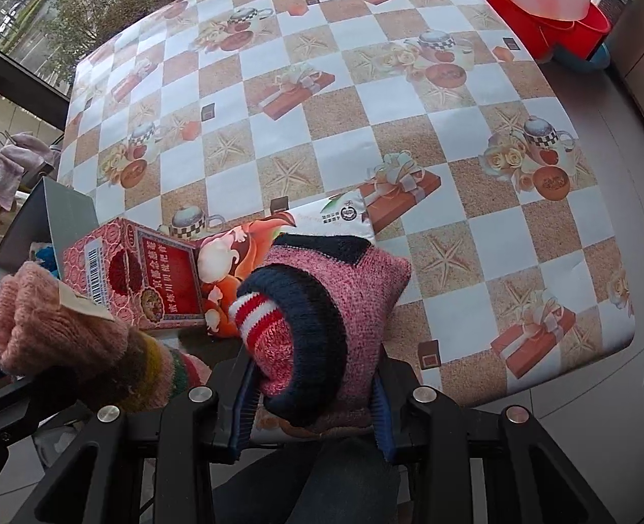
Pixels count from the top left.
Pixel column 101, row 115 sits 15.6 inches from the camera.
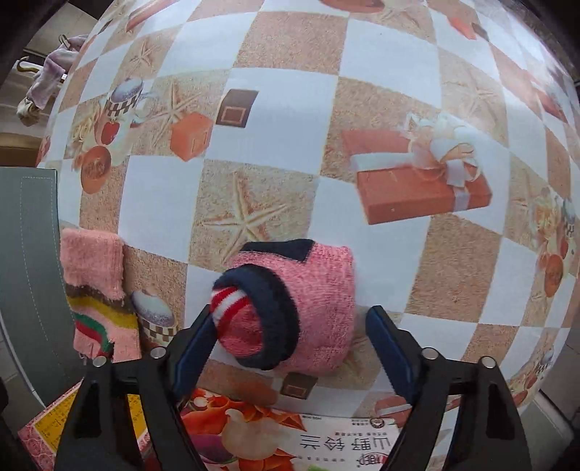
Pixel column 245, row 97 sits 4.1 inches from the camera.
